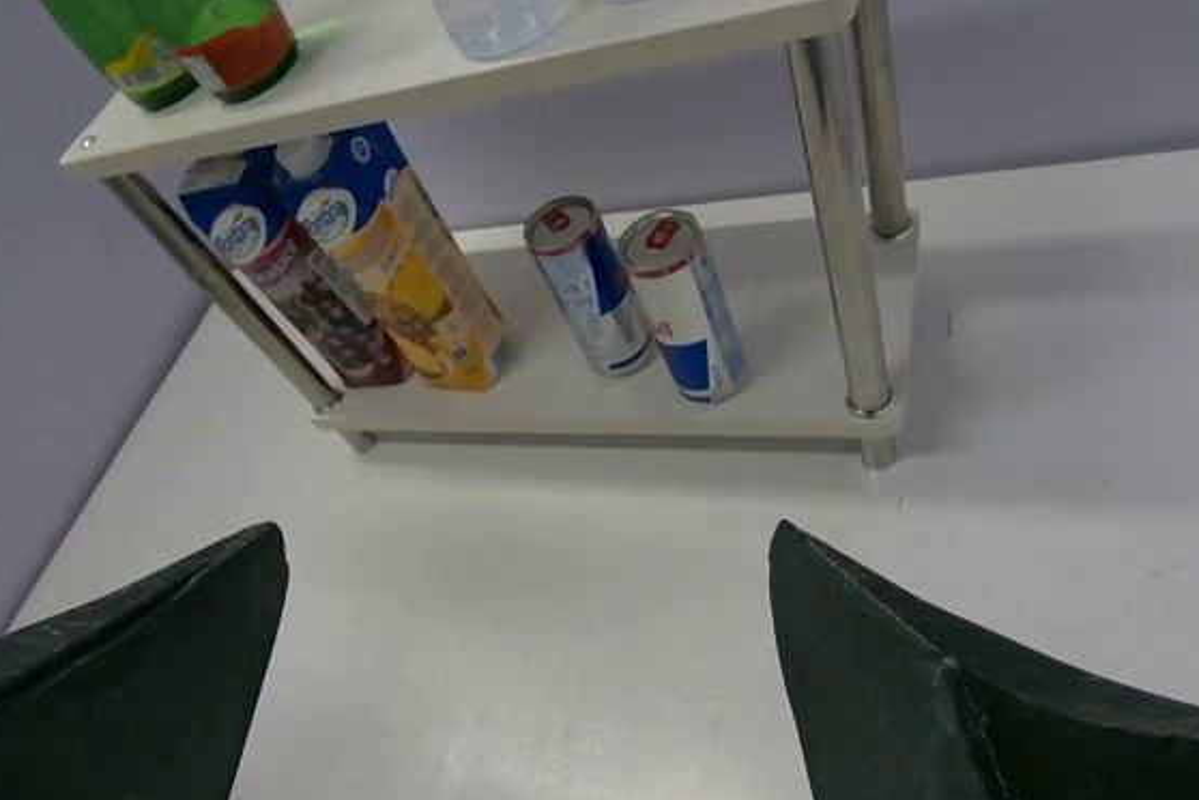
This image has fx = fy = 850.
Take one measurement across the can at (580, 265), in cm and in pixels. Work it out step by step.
Actual size ~ 13.8 cm
Edge pixels: (549, 203), (633, 370)
Apparent size = sqrt((633 - 549)**2 + (370 - 203)**2) = 187 px
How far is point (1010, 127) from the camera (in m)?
0.674
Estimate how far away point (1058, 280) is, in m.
0.618
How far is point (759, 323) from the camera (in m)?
0.617
